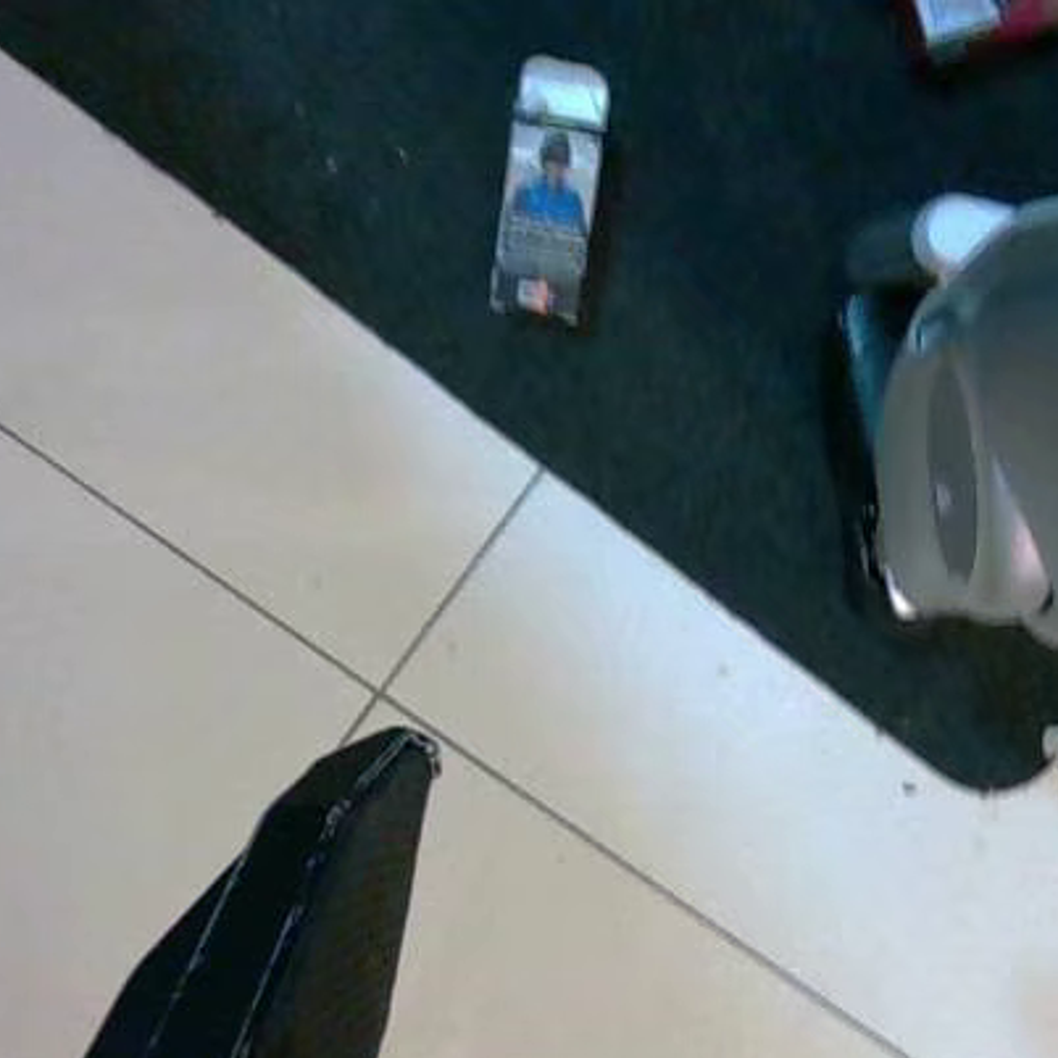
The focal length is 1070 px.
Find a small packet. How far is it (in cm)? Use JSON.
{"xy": [551, 190], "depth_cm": 56.1}
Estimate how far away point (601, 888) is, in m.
0.727
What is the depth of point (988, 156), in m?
0.563
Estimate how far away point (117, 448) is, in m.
0.649
